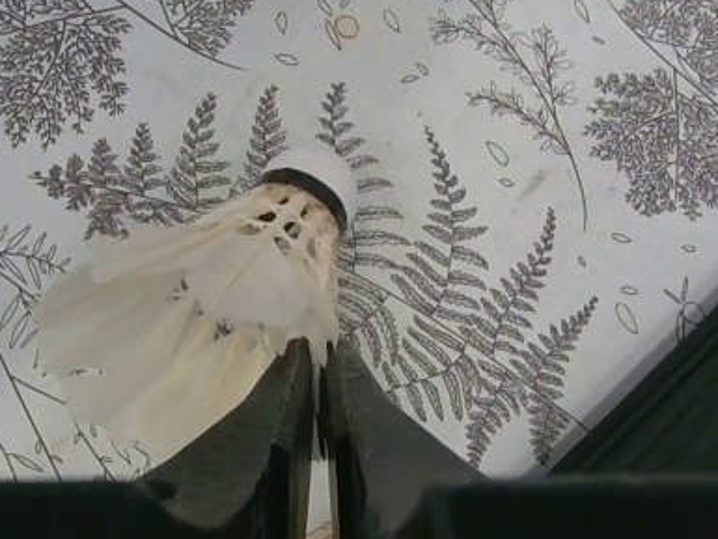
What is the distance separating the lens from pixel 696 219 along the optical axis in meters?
0.222

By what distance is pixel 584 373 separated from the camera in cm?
20.4

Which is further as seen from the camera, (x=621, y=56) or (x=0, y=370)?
(x=621, y=56)

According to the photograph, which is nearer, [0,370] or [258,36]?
[0,370]

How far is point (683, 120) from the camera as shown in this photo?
230 millimetres

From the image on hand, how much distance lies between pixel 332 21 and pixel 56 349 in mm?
122

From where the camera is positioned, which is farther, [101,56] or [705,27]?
[705,27]

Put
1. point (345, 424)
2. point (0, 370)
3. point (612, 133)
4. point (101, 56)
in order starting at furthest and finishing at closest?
point (612, 133) > point (101, 56) > point (0, 370) > point (345, 424)

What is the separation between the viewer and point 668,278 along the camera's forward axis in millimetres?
216

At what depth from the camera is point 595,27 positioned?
0.764ft

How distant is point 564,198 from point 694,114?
5.4 cm

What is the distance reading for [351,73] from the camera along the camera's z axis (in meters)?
0.214

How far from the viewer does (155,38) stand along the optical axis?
20.7 cm

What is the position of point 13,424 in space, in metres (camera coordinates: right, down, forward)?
(-0.085, 0.038, 0.176)

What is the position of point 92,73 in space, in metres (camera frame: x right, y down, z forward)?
(-0.075, -0.055, 0.201)

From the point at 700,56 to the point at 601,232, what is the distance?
0.072m

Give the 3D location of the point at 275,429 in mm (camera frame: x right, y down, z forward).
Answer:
(-11, 21, 97)

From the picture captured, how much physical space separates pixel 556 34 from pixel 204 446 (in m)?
0.187

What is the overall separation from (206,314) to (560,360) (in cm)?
10.2

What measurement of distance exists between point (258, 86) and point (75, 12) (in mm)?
57

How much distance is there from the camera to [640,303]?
0.697ft

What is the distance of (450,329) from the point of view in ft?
0.660

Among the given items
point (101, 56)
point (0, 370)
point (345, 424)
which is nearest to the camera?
point (345, 424)
